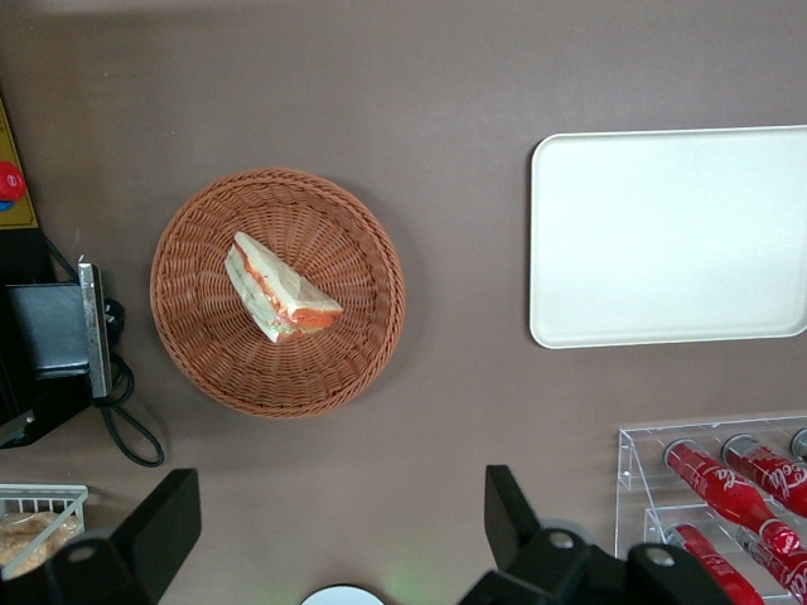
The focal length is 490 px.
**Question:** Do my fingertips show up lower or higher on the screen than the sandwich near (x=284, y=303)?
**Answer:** Lower

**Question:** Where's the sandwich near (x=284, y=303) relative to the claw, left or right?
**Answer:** Left

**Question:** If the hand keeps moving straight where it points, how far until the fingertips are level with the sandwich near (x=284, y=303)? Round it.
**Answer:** 13 inches

